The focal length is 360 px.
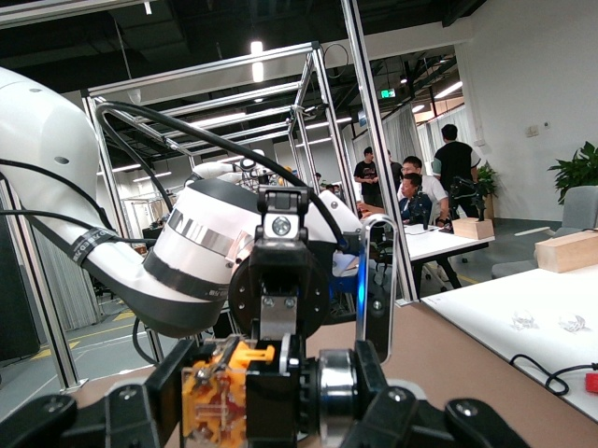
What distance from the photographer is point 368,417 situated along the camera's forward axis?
0.10 m

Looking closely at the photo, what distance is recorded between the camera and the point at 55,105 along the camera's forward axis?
15.96 inches

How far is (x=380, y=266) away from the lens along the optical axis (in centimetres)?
28.1

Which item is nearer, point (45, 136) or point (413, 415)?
point (413, 415)

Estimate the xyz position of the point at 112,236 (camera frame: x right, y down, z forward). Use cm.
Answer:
(-20.3, 1.2, 38.7)

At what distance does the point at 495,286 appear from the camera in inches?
48.79

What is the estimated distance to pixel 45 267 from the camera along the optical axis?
1.08 meters

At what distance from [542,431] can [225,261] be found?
1.979 feet

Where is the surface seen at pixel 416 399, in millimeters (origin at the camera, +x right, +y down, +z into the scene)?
(35, 53, 109)

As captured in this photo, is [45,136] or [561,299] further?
[561,299]

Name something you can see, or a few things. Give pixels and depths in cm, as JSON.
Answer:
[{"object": "switch", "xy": [220, 397], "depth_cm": 13.1}]

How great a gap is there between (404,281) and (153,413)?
1253mm

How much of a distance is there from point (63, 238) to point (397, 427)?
1.279 feet

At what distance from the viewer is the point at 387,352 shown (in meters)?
0.28

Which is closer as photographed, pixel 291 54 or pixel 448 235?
pixel 291 54

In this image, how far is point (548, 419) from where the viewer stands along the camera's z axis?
1.984 feet

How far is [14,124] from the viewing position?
372mm

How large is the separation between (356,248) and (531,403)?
1.964 ft
